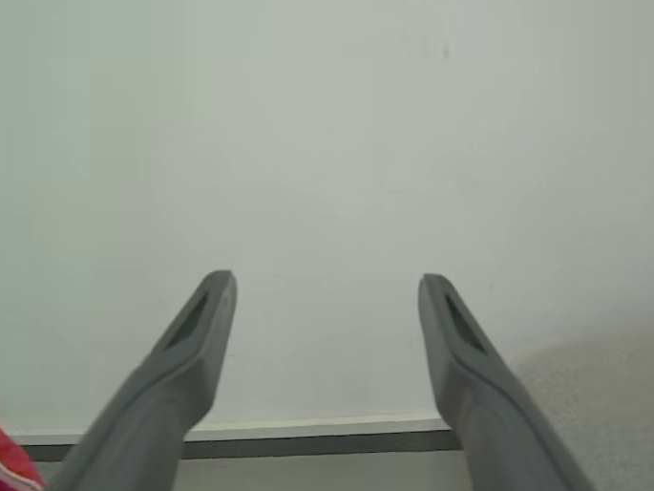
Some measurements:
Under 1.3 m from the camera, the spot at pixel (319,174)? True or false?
true
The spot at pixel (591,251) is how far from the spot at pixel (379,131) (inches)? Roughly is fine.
about 13 in
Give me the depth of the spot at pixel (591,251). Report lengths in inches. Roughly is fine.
about 24 in
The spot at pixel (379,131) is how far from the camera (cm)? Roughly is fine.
about 59 cm
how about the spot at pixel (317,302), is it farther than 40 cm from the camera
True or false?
true
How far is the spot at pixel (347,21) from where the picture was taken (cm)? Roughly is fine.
about 55 cm
